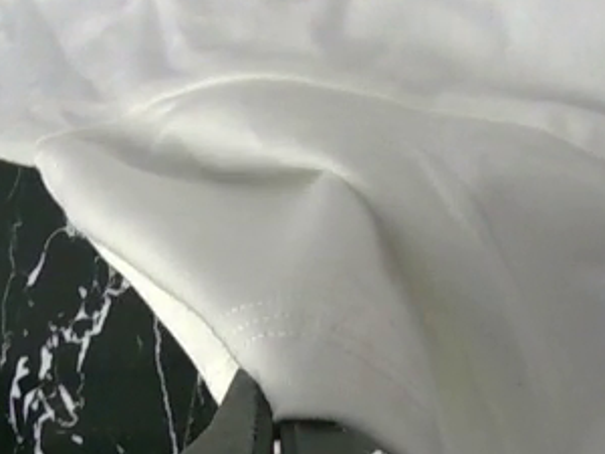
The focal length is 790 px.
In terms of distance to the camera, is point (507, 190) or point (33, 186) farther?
point (33, 186)

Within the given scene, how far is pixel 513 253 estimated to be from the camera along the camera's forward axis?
19.9 cm

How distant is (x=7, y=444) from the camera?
13.81 inches

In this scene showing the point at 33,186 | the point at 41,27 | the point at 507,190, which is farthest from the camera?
the point at 33,186

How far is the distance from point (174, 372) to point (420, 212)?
0.121 metres

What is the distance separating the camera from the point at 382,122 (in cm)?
22.1

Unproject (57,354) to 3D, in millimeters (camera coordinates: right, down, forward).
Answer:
(-102, 53, 324)

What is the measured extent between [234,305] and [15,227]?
211 mm

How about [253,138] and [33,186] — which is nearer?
[253,138]

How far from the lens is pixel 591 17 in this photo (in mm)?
190

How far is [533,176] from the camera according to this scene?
19.6 cm

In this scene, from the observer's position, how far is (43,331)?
1.082 feet

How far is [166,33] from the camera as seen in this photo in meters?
0.266

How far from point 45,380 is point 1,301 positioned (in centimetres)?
4.4

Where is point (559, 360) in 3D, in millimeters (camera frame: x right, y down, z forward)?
(63, 33, 194)

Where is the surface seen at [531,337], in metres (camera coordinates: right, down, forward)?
(0.057, 0.028, 0.196)

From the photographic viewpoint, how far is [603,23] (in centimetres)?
18.8

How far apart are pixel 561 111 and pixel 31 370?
247 mm

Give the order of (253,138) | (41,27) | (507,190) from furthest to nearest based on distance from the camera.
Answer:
(41,27) → (253,138) → (507,190)

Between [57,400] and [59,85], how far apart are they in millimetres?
130

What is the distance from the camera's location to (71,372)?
1.047ft

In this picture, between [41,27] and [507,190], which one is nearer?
[507,190]

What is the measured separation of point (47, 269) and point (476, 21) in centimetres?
20.4
